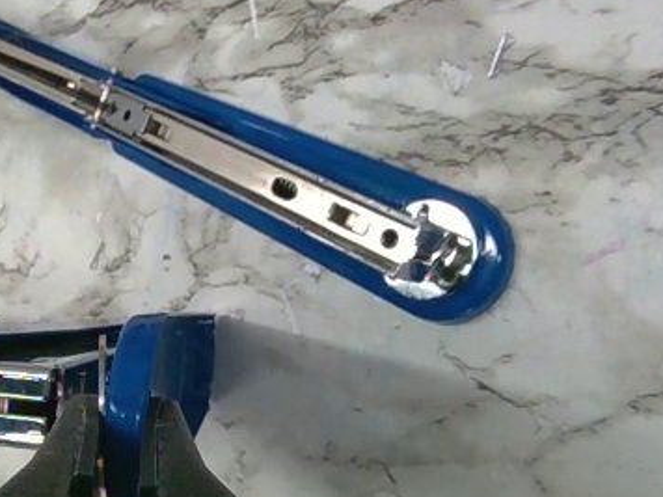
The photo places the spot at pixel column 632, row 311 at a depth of 219 mm.
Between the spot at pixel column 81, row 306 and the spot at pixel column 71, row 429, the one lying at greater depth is the spot at pixel column 81, row 306.
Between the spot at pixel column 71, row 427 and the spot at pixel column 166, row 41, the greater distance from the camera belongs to the spot at pixel column 166, row 41.
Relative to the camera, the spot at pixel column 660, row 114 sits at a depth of 222 mm.
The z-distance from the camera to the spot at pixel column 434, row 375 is 241 mm.
